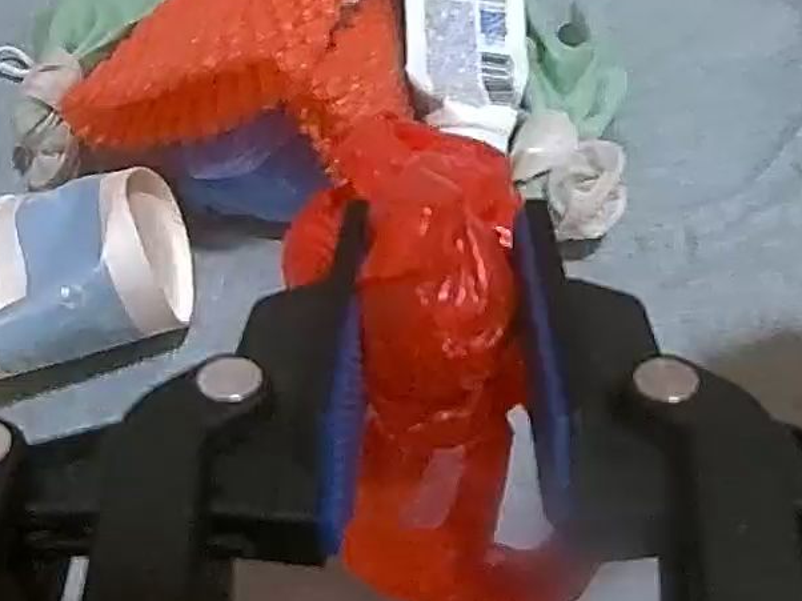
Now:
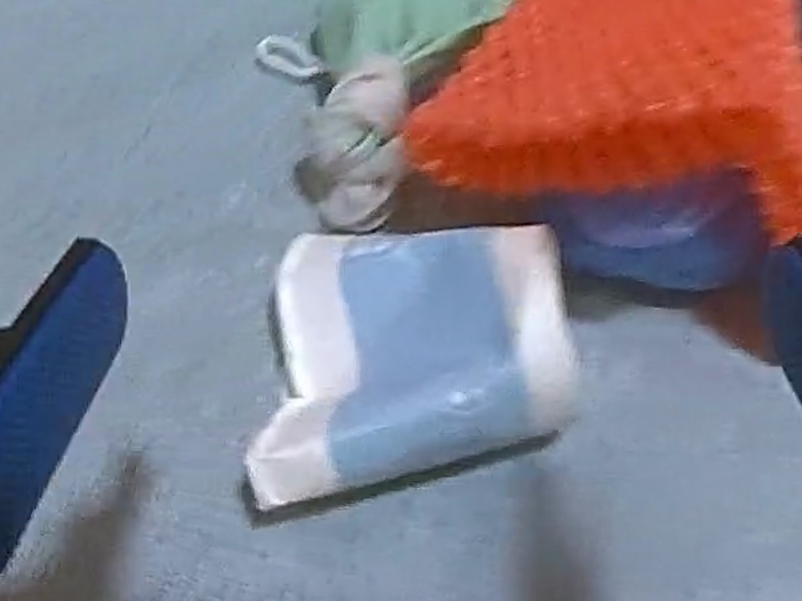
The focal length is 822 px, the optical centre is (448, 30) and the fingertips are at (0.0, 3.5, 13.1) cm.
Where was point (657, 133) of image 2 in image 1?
[206, 89]
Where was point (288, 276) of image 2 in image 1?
out of view
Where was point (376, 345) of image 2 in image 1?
[36, 271]
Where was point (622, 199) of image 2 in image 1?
[207, 146]
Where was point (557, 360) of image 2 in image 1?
[140, 269]
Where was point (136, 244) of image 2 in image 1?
out of view
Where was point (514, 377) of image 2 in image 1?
[104, 281]
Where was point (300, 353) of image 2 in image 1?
out of view
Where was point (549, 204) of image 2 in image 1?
[159, 155]
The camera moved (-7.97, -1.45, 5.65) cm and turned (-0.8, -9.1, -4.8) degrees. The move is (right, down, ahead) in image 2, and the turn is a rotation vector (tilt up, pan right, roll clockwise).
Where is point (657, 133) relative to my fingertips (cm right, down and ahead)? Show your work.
Same point in image 1: (206, 89)
Lens distortion: small
With the camera's turn undone = (206, 89) rotated by (0.8, 9.1, 4.8) degrees = (339, 61)
Parallax in x = 339 - 657 = -318 px
Pixels from centre = 339 - 448 = -109 px
Depth = (focal length * move right - pixels from centre * move ahead) / parallax = (822 * (-7.97) - (-109) * 5.65) / (-318) = (-6551.34 - (-615.85)) / (-318) = -5935.49 / (-318) = 18.7 cm
Right of the camera ≈ 4.9 cm
Down from the camera ≈ 2.4 cm
From the fingertips = (right, down, depth) - fingertips = (4.9, 2.4, 18.7) - (0.0, 3.5, 13.1) = (4.9, -1.1, 5.6) cm
Would closing now pinch that exact spot? no
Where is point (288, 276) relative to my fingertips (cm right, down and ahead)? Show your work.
Same point in image 1: out of view, so can't triangulate
Estimated depth ≈ 20.6 cm
Right of the camera ≈ -4.2 cm
Down from the camera ≈ 6.5 cm
From the fingertips = (right, down, depth) - fingertips = (-4.2, 6.5, 20.6) - (0.0, 3.5, 13.1) = (-4.2, 3.0, 7.5) cm
Would closing now pinch that exact spot? no
